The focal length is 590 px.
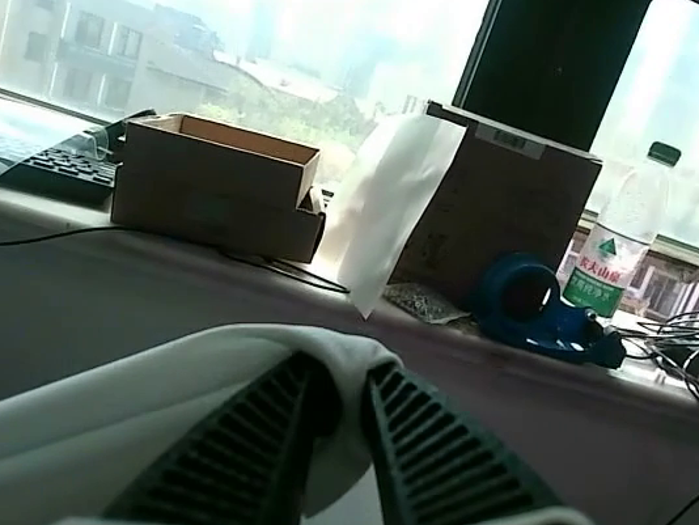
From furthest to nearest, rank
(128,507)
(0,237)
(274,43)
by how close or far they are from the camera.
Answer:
(274,43)
(0,237)
(128,507)

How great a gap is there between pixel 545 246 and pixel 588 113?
261mm

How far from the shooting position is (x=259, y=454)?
0.320 feet

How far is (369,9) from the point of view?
1.059 m

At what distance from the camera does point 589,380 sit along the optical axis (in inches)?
26.30

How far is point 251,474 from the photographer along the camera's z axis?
3.68 inches

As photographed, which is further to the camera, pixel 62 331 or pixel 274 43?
pixel 274 43

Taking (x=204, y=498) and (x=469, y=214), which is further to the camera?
(x=469, y=214)

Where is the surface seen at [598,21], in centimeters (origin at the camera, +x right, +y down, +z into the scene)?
(35.4, -34.2, 83.4)

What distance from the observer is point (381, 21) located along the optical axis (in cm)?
106.6

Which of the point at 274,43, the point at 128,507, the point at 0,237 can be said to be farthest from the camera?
the point at 274,43

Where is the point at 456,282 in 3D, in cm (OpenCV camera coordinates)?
(13.4, 2.5, 74.1)

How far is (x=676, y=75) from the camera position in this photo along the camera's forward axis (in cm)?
103.9

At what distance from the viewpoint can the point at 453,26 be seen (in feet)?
3.514

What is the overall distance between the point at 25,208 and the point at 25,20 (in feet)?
2.018

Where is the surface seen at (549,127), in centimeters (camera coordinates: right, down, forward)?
(29.7, -20.1, 87.7)

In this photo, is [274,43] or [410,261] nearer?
[410,261]

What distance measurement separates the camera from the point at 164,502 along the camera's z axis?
0.280 feet

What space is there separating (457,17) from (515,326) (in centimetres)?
65.2

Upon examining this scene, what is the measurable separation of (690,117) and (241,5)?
2.726 feet

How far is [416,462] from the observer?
0.312 ft

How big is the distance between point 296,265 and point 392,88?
1.823 ft

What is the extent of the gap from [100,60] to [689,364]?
104.9 centimetres
